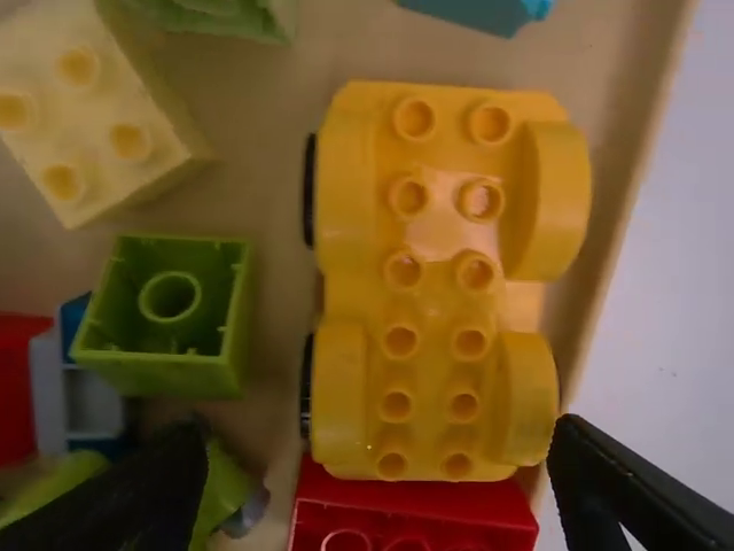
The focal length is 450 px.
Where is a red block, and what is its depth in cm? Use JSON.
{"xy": [413, 517], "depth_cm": 11.3}
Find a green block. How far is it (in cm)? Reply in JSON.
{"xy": [168, 317], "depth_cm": 10.6}
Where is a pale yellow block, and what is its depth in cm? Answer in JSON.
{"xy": [98, 114], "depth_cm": 9.2}
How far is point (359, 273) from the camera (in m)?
0.097
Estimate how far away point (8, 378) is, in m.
0.106
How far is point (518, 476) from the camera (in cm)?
13.4
